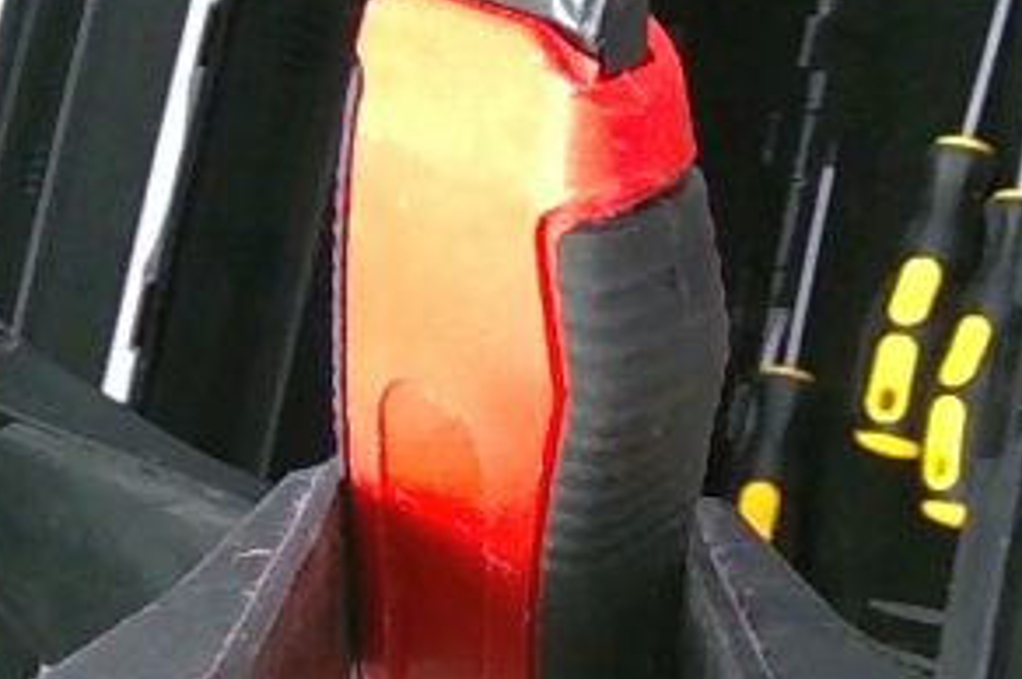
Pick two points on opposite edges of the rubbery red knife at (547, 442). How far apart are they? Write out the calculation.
Physical span: about 3.2 cm
Endpoints: (344, 442), (708, 442)
Span in pixels = 708 - 344 = 364 px
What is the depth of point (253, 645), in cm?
10.0
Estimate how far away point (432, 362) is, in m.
0.124
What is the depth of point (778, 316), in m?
0.449
